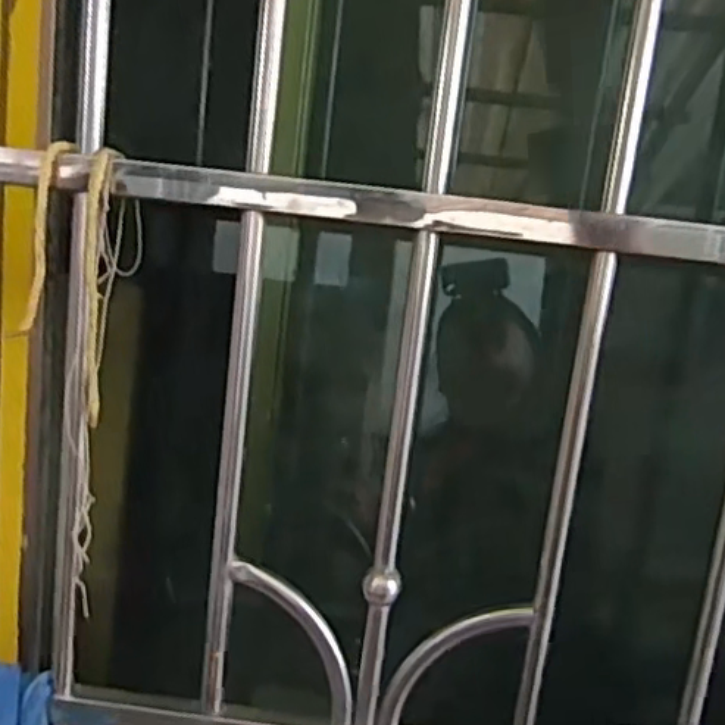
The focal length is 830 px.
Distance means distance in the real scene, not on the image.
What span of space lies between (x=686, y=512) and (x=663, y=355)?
0.141m

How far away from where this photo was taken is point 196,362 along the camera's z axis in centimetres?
76.7

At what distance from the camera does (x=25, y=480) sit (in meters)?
0.696

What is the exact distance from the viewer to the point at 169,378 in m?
0.755

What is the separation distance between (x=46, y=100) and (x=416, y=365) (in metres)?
0.356

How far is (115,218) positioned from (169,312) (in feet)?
0.605

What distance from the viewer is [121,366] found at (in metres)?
0.748

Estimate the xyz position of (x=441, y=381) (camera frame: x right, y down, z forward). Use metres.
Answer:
(0.134, 0.038, 1.365)

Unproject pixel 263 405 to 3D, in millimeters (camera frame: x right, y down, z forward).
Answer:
(-80, 38, 680)

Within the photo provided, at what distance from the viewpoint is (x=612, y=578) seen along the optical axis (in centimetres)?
74.6

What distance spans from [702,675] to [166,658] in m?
0.475

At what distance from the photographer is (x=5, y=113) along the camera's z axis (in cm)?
65.4

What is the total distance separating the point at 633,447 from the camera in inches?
29.22

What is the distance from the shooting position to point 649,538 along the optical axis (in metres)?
0.732

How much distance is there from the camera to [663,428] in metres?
0.727

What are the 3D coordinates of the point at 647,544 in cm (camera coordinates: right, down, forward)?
(26.1, 16.9, 73.2)
